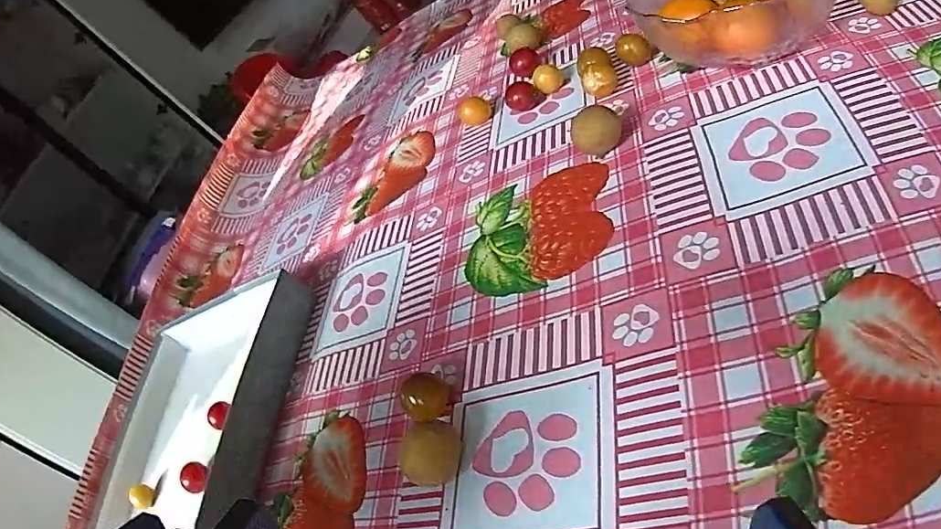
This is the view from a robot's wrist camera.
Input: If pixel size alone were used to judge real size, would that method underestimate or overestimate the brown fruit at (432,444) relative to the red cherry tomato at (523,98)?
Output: overestimate
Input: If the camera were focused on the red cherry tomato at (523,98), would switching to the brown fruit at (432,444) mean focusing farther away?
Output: no
